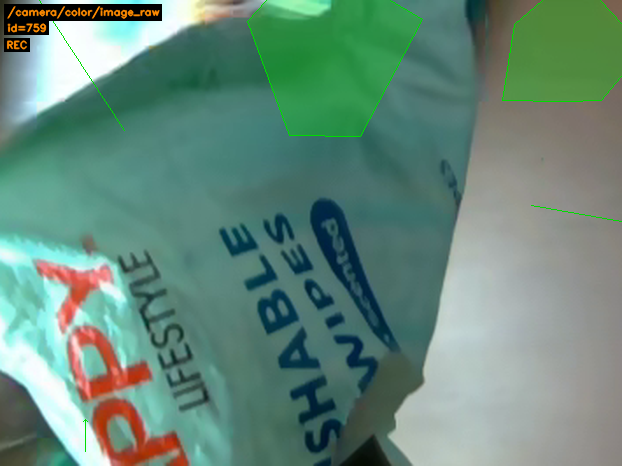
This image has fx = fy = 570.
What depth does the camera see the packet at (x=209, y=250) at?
73 mm
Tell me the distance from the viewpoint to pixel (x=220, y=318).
70 mm
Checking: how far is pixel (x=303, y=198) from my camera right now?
82 mm
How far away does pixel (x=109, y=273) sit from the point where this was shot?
68 mm
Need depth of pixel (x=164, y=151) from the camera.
77 mm
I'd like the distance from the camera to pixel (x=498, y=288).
197 mm
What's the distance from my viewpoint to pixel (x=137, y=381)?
66 mm
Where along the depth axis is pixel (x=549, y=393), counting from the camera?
191 mm
